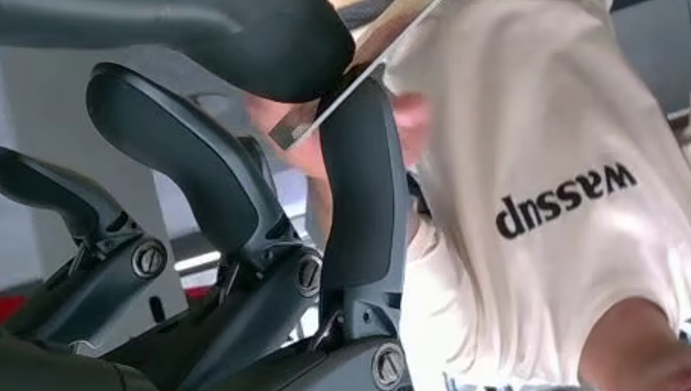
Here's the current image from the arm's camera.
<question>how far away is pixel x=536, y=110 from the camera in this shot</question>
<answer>71.3 cm.</answer>
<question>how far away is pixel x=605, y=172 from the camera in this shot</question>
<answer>68.9 cm.</answer>
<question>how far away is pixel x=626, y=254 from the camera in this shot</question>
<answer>67.6 cm.</answer>
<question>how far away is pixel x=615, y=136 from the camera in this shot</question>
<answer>69.7 cm.</answer>
